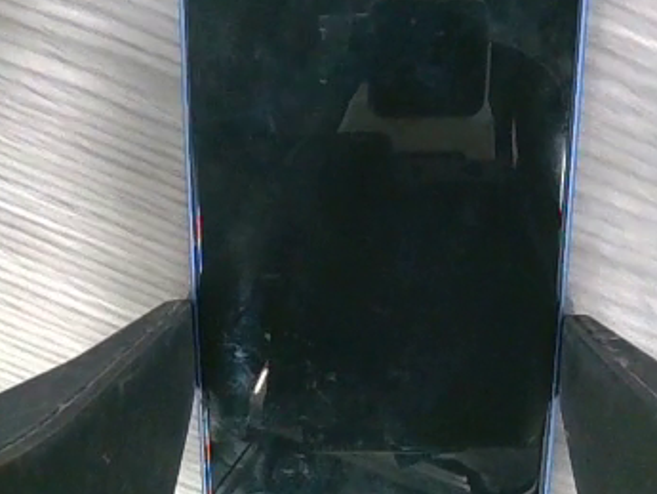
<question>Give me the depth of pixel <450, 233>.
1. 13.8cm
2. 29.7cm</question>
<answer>1</answer>
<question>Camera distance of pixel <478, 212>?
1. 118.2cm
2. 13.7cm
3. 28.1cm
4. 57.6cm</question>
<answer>2</answer>
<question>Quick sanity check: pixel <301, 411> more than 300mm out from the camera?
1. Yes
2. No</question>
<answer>2</answer>
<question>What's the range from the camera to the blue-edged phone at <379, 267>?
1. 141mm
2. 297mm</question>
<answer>1</answer>
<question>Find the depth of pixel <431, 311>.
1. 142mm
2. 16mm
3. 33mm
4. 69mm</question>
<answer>1</answer>
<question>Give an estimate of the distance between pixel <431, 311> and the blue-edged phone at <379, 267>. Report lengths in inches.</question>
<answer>0.5in</answer>
